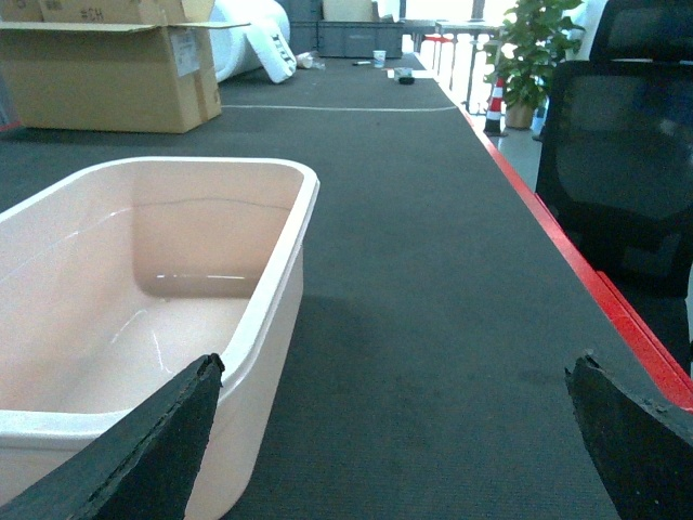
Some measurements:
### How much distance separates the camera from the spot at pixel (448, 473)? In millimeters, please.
308 mm.

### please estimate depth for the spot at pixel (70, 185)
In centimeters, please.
39.0 cm.

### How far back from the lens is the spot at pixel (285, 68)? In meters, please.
1.870 m.

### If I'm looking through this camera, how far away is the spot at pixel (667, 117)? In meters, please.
1.098 m.

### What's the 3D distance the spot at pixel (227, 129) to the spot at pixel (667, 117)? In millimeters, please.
1142 mm.

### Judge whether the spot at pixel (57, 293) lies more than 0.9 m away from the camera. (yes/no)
No.

